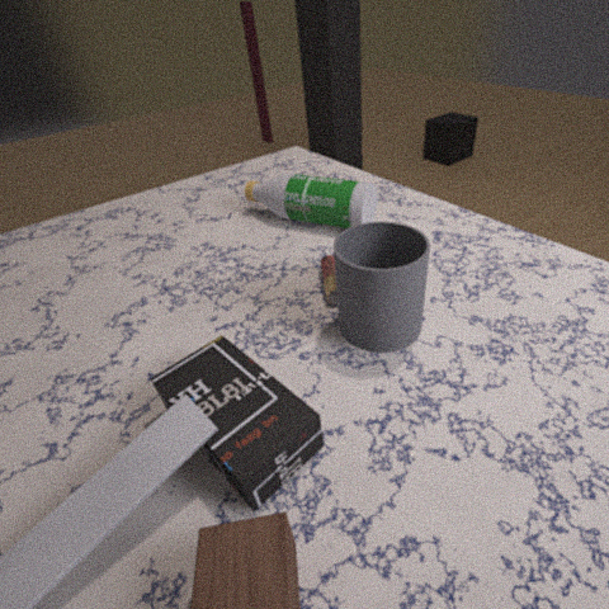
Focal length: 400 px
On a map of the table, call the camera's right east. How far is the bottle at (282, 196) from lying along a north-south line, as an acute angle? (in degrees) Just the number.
58
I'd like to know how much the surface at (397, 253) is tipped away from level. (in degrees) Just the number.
90
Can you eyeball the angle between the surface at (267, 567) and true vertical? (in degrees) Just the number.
90
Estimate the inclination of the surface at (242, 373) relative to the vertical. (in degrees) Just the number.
90
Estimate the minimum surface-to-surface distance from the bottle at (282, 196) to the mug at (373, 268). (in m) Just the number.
0.094
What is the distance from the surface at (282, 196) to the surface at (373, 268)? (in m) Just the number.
0.214
